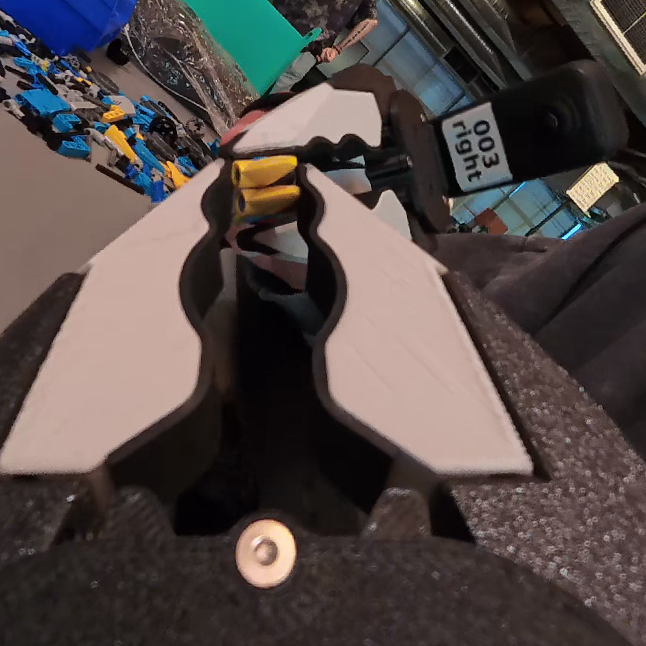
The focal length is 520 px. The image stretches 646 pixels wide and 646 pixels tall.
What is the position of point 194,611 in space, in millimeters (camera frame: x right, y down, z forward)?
(-12, 25, 53)

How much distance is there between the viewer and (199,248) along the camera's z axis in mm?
97

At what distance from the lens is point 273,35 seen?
1.35m

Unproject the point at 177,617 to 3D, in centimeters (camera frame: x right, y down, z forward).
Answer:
(-1.4, 2.5, 5.2)

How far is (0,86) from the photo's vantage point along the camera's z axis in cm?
33.9

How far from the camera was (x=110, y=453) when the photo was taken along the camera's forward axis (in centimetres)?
6.7

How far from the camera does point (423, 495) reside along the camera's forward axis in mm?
69

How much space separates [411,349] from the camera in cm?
8.3

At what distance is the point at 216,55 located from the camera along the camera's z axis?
0.81 metres

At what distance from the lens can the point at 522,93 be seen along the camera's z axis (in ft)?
0.75

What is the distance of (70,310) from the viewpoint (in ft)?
0.27

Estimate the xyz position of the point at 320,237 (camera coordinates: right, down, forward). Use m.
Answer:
(-0.001, -0.018, 0.103)
